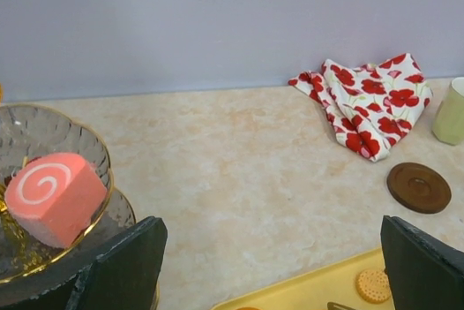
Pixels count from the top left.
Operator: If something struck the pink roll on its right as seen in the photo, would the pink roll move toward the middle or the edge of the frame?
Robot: The edge
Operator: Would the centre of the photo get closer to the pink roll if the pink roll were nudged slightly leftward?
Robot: No
